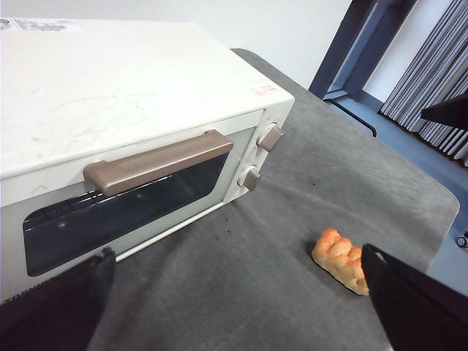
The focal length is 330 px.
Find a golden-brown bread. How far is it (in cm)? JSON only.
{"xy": [340, 259], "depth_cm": 47.5}
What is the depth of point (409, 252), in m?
0.612
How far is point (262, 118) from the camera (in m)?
0.393
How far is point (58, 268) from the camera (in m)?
0.301
